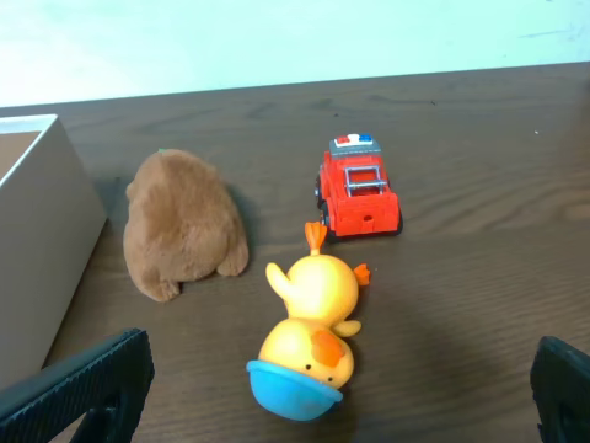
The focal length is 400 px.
Set the gripper width for the brown plush: how wide is it? about 79 mm
How far does the brown plush lie from the point of view of this shot? about 277 mm
Which of the blue cap and the red toy truck is at the greater distance from the camera? the red toy truck
